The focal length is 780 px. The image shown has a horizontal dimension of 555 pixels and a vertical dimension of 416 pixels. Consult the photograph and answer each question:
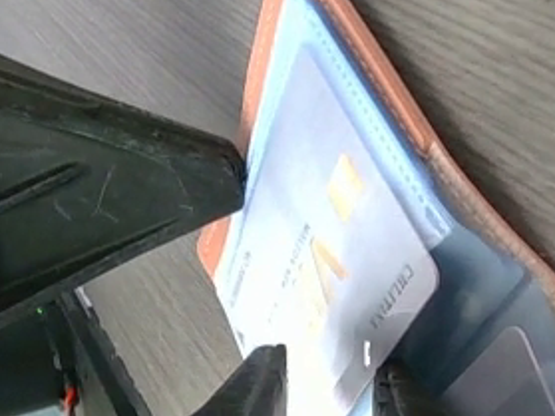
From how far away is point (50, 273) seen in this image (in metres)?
0.181

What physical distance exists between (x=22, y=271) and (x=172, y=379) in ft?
0.413

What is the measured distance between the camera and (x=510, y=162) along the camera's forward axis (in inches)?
4.54

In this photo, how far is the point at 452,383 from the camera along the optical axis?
0.128m

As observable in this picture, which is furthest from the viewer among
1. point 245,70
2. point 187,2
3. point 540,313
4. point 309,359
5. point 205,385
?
point 205,385

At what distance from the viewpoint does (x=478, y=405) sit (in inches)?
4.83

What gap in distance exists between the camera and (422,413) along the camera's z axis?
10.6 cm

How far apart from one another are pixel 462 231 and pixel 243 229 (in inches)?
3.13

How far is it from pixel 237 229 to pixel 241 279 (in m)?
0.013

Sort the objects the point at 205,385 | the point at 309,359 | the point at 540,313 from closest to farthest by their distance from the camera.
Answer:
1. the point at 540,313
2. the point at 309,359
3. the point at 205,385

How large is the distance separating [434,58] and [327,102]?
0.080 ft

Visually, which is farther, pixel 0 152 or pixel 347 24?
pixel 0 152

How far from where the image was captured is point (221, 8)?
19.7cm

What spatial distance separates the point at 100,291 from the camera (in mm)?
374

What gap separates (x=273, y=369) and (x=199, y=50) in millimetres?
109

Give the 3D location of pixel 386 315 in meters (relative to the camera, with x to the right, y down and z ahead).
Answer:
(0.019, 0.019, 0.136)

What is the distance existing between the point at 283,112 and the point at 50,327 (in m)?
0.288

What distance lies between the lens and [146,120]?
184 millimetres

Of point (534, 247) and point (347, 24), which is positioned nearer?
point (534, 247)

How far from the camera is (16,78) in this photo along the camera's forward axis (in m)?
0.179

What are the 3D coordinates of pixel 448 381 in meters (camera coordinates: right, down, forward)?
(0.029, 0.030, 0.130)

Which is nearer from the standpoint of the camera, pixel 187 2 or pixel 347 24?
pixel 347 24

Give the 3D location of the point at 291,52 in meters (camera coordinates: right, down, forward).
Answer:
(0.003, -0.030, 0.154)
